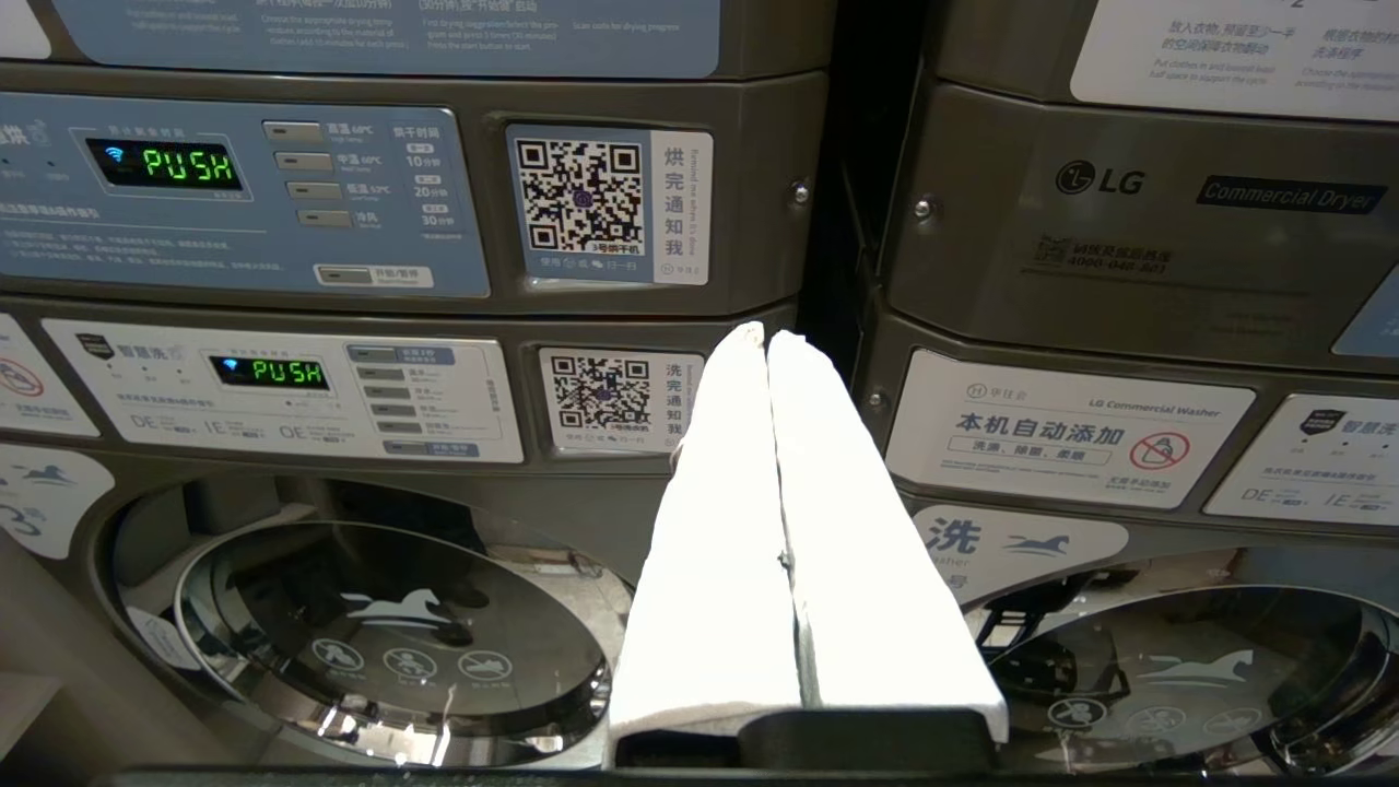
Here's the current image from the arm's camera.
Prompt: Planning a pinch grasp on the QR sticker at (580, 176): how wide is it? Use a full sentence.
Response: The estimated width of the QR sticker at (580, 176) is 61 millimetres.

